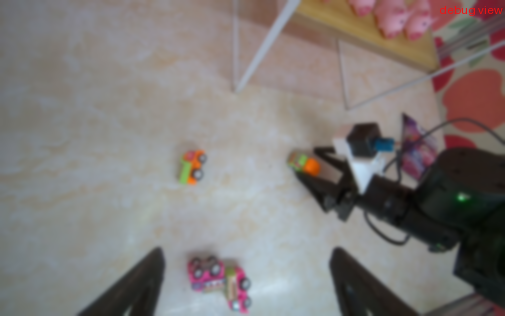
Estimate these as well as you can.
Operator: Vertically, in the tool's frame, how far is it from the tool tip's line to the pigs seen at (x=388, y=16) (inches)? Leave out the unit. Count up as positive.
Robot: 5.2
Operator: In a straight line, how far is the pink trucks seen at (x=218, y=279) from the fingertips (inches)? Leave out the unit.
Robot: 7.1
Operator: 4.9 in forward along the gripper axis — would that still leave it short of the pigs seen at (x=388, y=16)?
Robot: yes
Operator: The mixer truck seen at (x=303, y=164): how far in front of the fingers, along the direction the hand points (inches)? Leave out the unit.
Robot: 8.4
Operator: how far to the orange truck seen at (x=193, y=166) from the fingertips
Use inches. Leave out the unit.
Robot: 6.8
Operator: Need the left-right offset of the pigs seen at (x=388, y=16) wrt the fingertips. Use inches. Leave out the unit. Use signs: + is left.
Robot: -6.9
